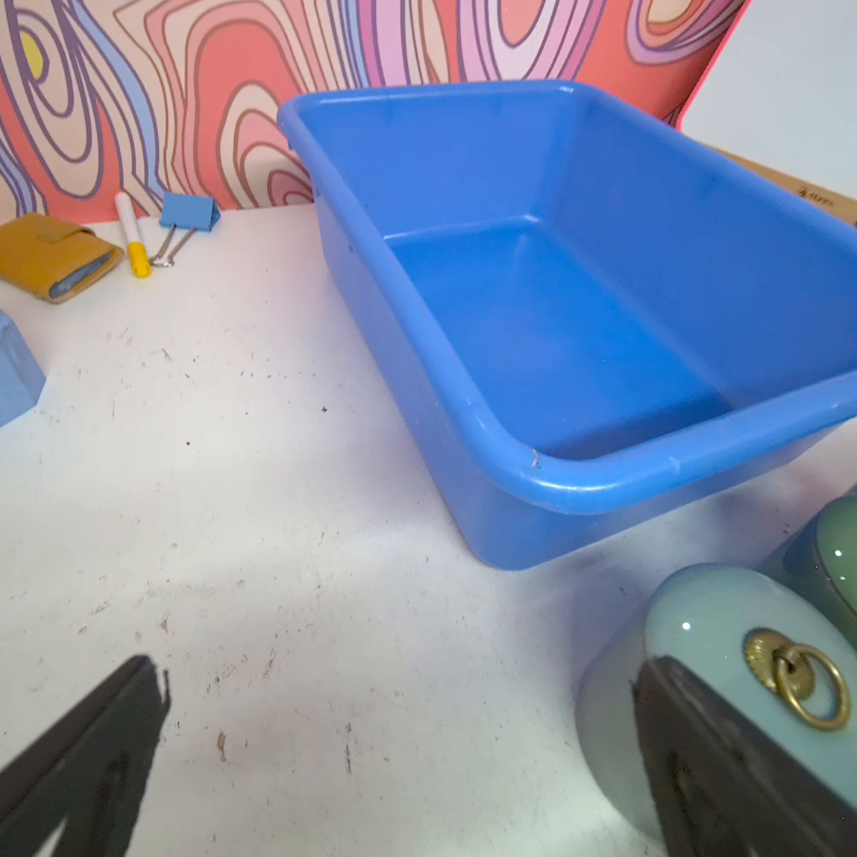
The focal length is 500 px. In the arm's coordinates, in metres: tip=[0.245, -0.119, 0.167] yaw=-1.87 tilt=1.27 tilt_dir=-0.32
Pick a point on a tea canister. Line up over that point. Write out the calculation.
Tea canister: at (720, 619)
Spot straight below the gripper: (372, 831)
Offset right in the picture: about 0.121 m
Offset up in the picture: about 0.045 m
Picture right, in the arm's axes = (cos(yaw), sin(yaw)) = (cos(-1.87), sin(-1.87)) = (-0.295, -0.956)
Picture up, in the arm's axes = (-sin(yaw), cos(yaw)) = (0.956, -0.295)
Move = offset right * picture right + offset up * picture up = 0.121 * (-0.295, -0.956) + 0.045 * (0.956, -0.295) = (0.007, -0.129) m
Target = tip + move = (0.245, -0.119) + (0.007, -0.129) = (0.252, -0.248) m
Distance to move = sqrt(0.007^2 + (-0.129)^2) = 0.129 m
Lined up already (within 0.02 m)? 0.129 >= 0.02, so no
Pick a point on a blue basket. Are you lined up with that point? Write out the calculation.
Blue basket: at (630, 324)
Spot straight below the gripper: (372, 831)
Offset right in the picture: about 0.219 m
Offset up in the picture: about 0.331 m
Picture right, in the arm's axes = (cos(yaw), sin(yaw)) = (cos(-1.87), sin(-1.87)) = (-0.295, -0.956)
Picture up, in the arm's axes = (-sin(yaw), cos(yaw)) = (0.956, -0.295)
Move = offset right * picture right + offset up * picture up = 0.219 * (-0.295, -0.956) + 0.331 * (0.956, -0.295) = (0.252, -0.307) m
Target = tip + move = (0.245, -0.119) + (0.252, -0.307) = (0.497, -0.426) m
Distance to move = sqrt(0.252^2 + (-0.307)^2) = 0.397 m
Lined up (within 0.02 m)? 0.397 >= 0.02, so no
